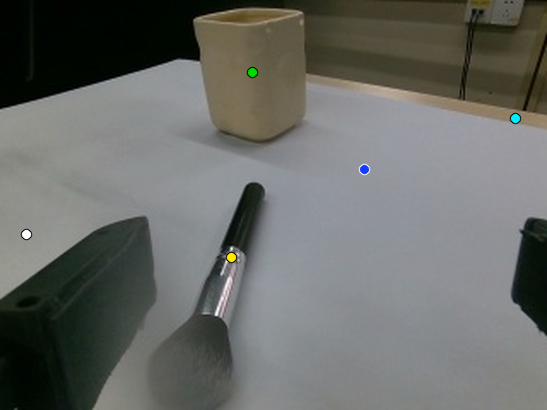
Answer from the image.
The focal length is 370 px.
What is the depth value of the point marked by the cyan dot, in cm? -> 41.4
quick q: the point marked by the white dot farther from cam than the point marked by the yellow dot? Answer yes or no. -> yes
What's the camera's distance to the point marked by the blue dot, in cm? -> 30.8
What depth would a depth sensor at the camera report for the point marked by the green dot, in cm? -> 32.0
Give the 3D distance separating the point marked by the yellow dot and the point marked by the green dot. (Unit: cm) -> 18.0
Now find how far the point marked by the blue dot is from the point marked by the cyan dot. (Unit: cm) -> 24.3
